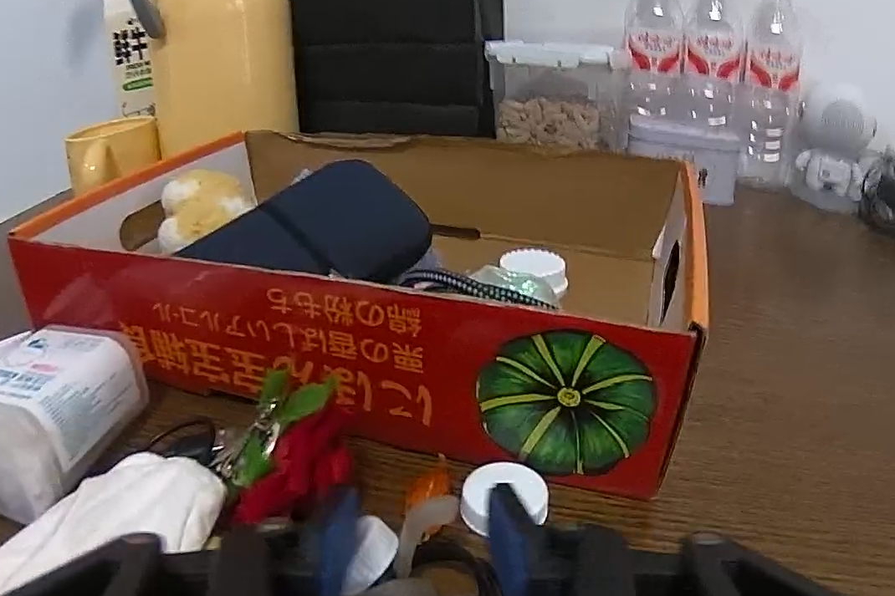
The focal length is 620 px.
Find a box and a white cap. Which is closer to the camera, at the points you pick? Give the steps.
Box: pixel (581, 394), depth ~ 19.3 cm
White cap: pixel (530, 262), depth ~ 34.4 cm
Depths: 19.3 < 34.4
Closer to the camera: box
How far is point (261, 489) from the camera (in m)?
0.179
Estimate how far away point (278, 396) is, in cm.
19.7
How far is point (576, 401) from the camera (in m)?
0.194
